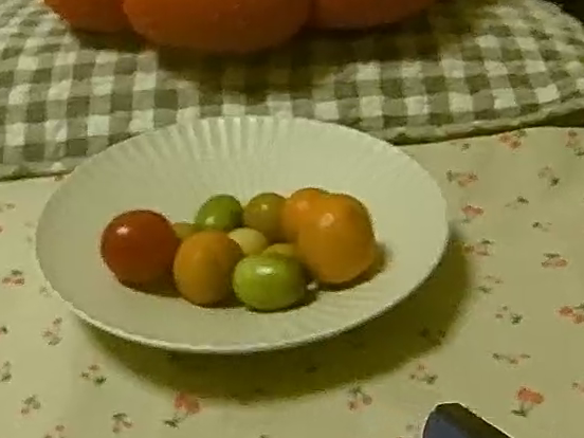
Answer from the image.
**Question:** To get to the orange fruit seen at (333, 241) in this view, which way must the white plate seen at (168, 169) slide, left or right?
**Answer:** Right.

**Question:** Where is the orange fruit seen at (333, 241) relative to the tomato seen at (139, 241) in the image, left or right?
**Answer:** Right.

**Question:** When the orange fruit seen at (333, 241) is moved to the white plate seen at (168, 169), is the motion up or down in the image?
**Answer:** Up.

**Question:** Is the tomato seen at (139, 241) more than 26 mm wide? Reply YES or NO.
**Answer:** YES.

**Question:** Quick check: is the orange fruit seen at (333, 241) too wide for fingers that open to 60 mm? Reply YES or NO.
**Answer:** NO.

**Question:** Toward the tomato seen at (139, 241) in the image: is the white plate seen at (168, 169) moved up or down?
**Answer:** Down.

